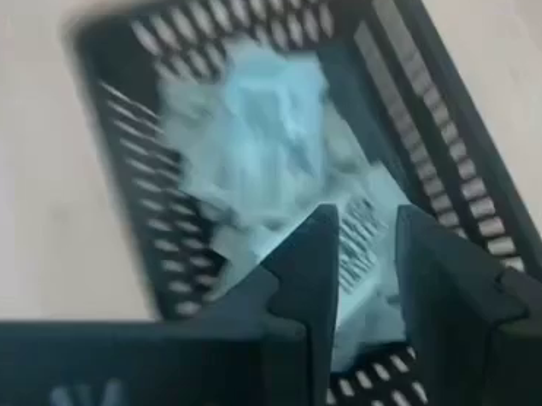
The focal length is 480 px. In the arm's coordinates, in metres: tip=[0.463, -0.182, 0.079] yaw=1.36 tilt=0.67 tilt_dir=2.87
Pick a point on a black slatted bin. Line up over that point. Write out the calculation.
Black slatted bin: pixel (326, 0)
Spot straight below the gripper: (339, 265)
Offset right in the image ≈ -0.005 m
Offset up in the image ≈ 0.101 m
Image right, in the arm's axes = (cos(yaw), sin(yaw)) = (cos(1.36), sin(1.36)) = (0.209, 0.978)
Image up, in the arm's axes = (-sin(yaw), cos(yaw)) = (-0.978, 0.209)
Move = offset right × image right + offset up × image up = -0.005 × (0.209, 0.978) + 0.101 × (-0.978, 0.209) = (-0.100, 0.016) m
Goal = tip + move = (0.463, -0.182) + (-0.100, 0.016) = (0.363, -0.166) m
Distance to move = √((-0.100)² + 0.016²) = 0.101 m
Lined up already (within 0.02 m)? 0.101 ≥ 0.02, so no
